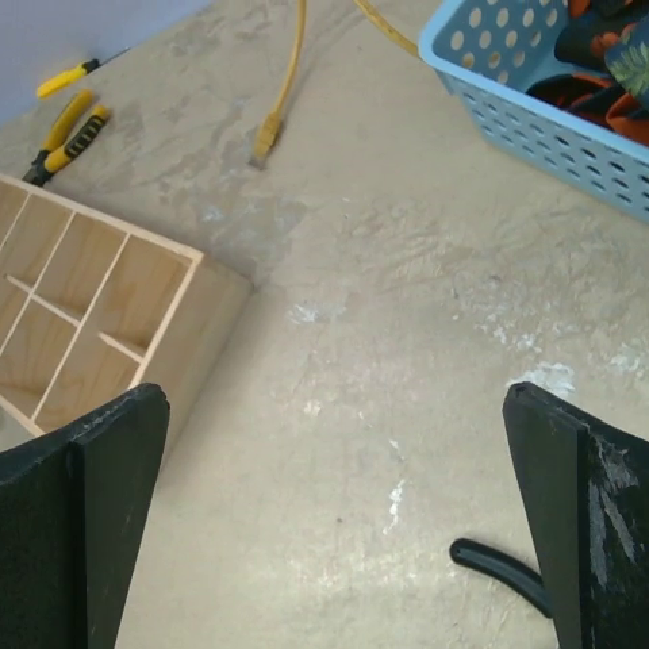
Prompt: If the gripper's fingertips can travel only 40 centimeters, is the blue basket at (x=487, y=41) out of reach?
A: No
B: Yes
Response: A

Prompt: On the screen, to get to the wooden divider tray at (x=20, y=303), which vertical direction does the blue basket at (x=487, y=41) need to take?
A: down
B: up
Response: A

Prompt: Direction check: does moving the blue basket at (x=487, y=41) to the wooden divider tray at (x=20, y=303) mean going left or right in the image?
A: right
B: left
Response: B

